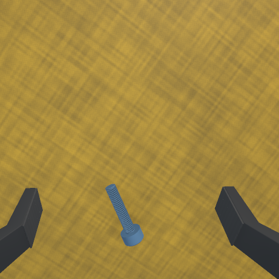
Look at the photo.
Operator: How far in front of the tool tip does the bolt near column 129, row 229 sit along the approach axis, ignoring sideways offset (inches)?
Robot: The bolt near column 129, row 229 is 0.3 in ahead.
